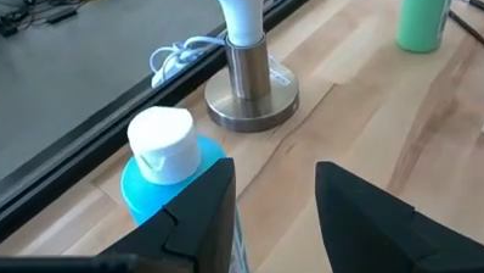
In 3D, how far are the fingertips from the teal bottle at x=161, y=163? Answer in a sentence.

Right now, the teal bottle at x=161, y=163 is 6.2 centimetres from the gripper tips.

